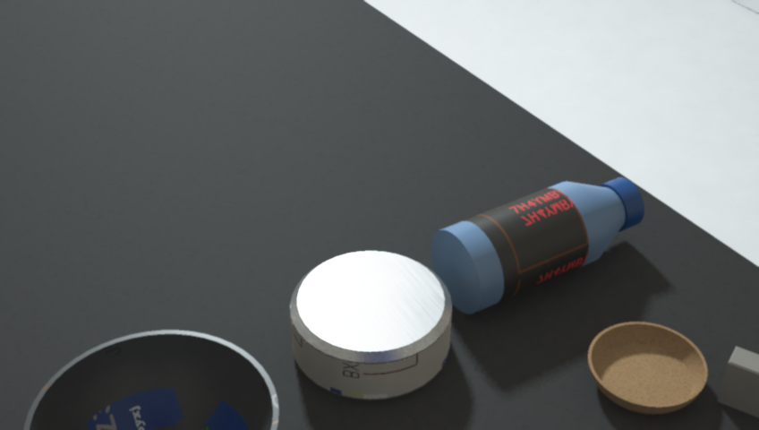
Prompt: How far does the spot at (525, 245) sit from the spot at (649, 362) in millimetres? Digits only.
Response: 90

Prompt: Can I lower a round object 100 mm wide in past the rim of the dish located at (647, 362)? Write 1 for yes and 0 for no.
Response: 0

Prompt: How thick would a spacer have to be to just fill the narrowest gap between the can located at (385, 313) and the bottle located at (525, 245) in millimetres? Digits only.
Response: 14

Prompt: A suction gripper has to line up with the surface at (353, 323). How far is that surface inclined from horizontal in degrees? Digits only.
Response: 0

